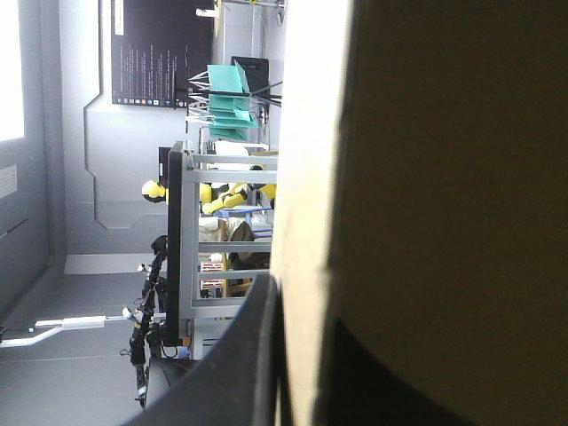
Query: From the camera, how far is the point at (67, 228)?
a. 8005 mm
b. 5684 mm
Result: b
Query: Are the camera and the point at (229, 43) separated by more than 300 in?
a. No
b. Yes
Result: a
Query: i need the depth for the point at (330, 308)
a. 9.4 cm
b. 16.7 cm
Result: a
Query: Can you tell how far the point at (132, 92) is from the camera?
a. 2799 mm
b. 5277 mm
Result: b
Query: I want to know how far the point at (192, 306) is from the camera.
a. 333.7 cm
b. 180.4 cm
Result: b
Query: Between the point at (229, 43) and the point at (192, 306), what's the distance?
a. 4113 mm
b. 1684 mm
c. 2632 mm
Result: a
